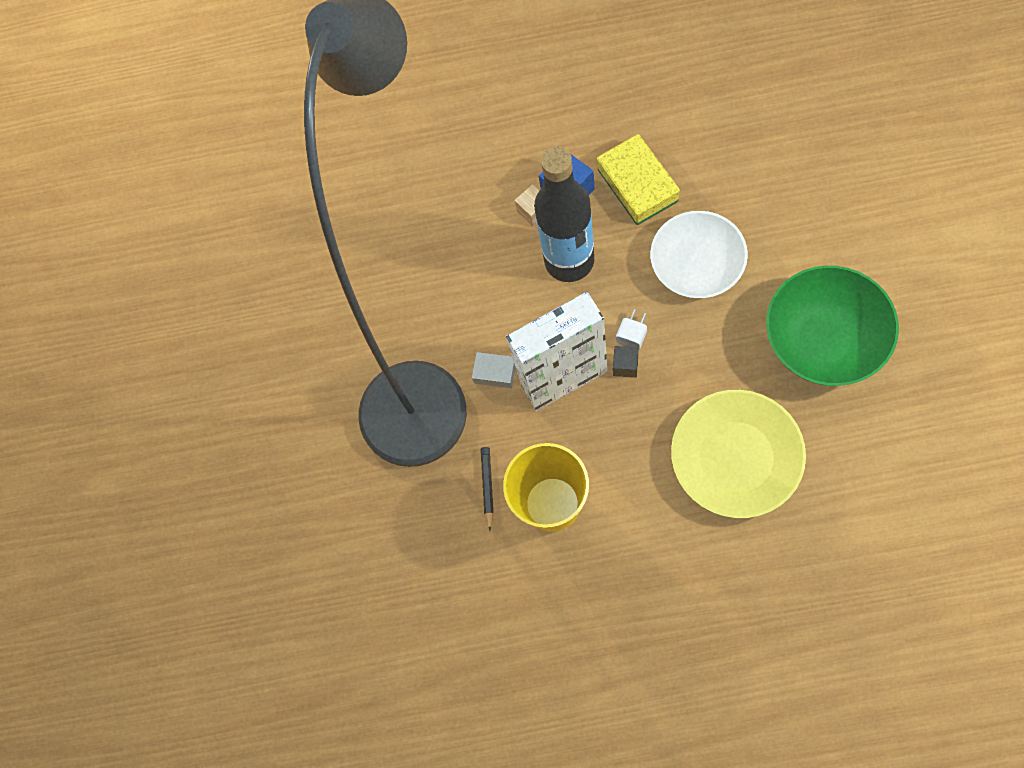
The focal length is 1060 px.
What's the depth of the block at (625, 361) in this frame?
Options: 118.2cm | 54.1cm
Answer: 118.2cm
Find the distance between the block at (625, 361) and the bowl at (832, 325).
Options: 104.2cm | 49.9cm | 23.9cm
Answer: 23.9cm
Estimate the distance from the camera to the bowl at (832, 325).
Options: 55.7cm | 119.4cm | 255.7cm | 547.5cm
Answer: 119.4cm
What's the depth of the sponge at (638, 179) in this frame?
Options: 124.8cm | 253.8cm | 61.4cm | 516.0cm
Answer: 124.8cm
Distance from the sponge at (638, 179) to point (555, 495)?
Options: 56.6cm | 121.0cm | 82.8cm | 38.7cm
Answer: 38.7cm
